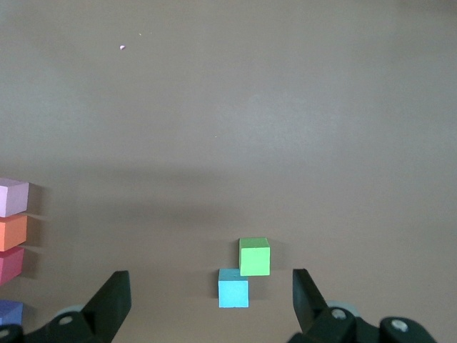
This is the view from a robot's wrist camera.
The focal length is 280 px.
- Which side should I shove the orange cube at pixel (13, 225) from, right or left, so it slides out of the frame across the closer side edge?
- right
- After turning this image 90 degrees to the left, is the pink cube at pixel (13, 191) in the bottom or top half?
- bottom
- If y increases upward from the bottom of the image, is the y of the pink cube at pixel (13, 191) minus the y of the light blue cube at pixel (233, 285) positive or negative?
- positive
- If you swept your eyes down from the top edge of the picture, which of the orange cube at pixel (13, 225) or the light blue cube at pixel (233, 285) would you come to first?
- the orange cube
